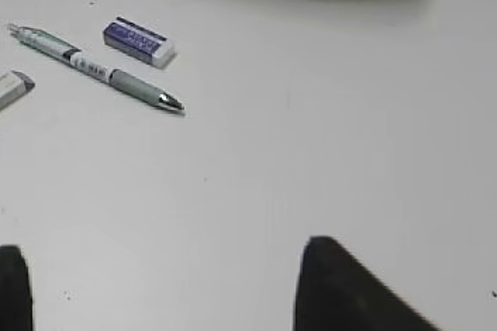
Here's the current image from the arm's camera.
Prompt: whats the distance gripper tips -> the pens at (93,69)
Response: Approximately 354 millimeters

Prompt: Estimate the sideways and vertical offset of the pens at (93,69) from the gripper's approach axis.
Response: 42 millimeters left; 68 millimeters down

